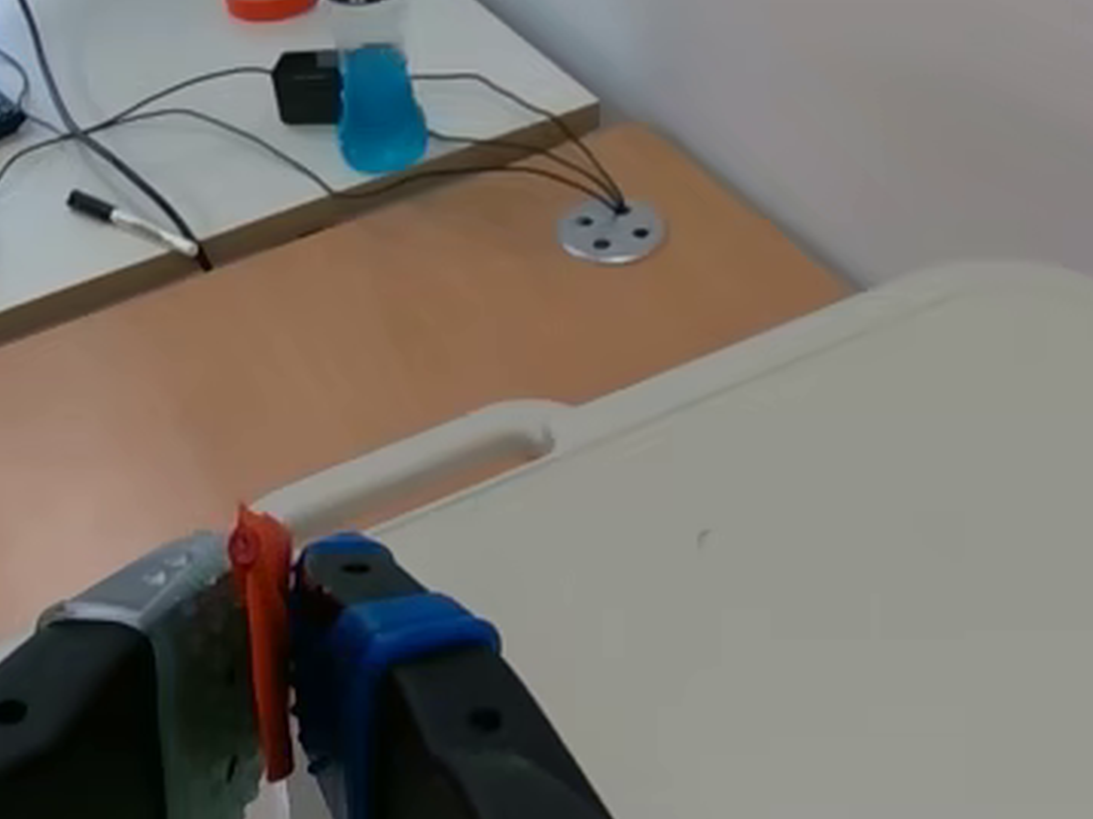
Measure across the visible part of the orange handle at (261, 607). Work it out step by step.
Actual span ≈ 2.5 cm
Endpoints: (261, 513), (261, 753)
Span in the image = 753 − 513 = 240 px
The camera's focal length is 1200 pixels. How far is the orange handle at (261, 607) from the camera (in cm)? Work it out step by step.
Depth = focal length × actual span ÷ span in the image = 1200 × 2.5 ÷ 240 = 12.5 cm
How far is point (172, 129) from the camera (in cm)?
98.4
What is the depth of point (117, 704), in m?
0.10
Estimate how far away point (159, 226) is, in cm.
89.7
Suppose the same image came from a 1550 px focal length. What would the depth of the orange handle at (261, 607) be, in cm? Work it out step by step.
Depth = focal length × actual span ÷ span in the image = 1550 × 2.5 ÷ 240 = 16.1 cm
